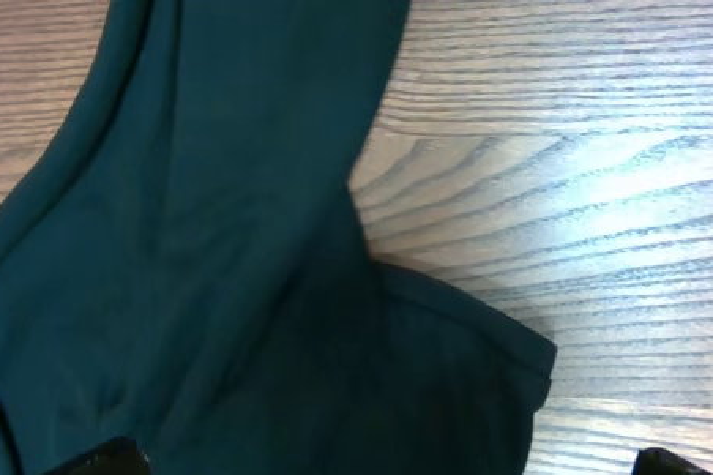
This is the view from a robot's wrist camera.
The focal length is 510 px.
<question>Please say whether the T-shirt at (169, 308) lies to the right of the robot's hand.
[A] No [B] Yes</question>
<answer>A</answer>
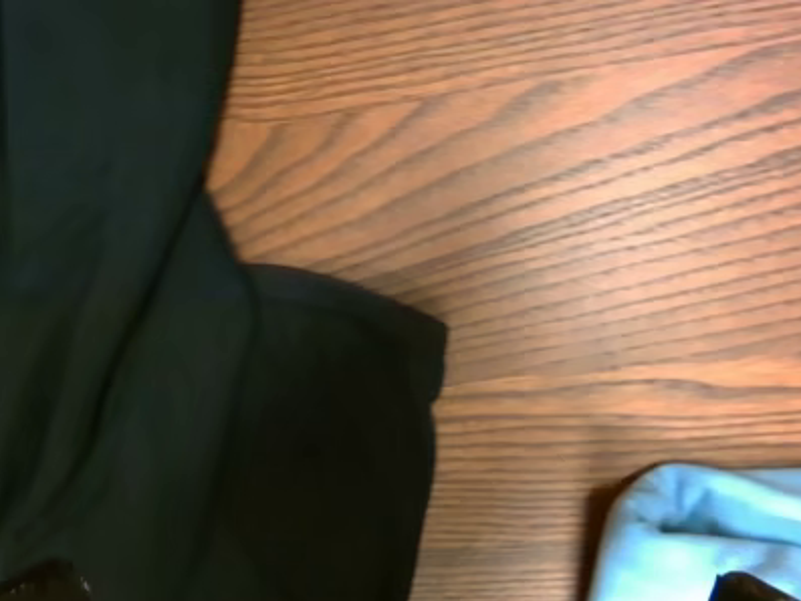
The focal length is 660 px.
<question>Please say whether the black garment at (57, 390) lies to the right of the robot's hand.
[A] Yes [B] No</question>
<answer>B</answer>
